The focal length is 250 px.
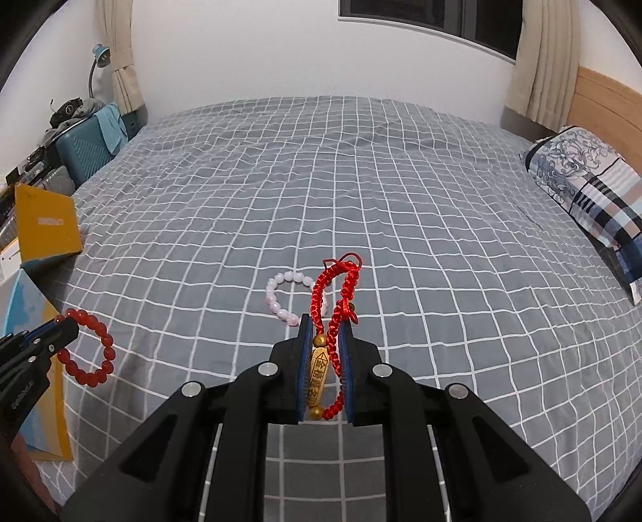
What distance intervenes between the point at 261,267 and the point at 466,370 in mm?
271

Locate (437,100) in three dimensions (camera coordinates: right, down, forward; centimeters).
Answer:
(46.4, -68.9, 81.5)

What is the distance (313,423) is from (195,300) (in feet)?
0.628

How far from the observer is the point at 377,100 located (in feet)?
2.652

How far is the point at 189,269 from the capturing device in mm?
297

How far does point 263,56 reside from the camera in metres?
0.721

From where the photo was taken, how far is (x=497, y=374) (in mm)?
202

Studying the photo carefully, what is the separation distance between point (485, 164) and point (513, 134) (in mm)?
463

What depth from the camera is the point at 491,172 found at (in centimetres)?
59.1

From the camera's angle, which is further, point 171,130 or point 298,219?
point 171,130

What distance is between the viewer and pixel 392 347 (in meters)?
0.232

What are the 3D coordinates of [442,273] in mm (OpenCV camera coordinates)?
(153, 15, 306)

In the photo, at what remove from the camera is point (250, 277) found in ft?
0.961

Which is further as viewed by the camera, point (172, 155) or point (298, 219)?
point (172, 155)

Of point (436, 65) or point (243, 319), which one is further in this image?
point (436, 65)

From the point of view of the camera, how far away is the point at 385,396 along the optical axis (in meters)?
0.066

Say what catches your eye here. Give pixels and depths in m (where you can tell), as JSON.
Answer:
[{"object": "red braided cord bracelet", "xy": [337, 289]}, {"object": "checked grey bed", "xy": [361, 181], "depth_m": 0.501}]

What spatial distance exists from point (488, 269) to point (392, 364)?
0.219 m
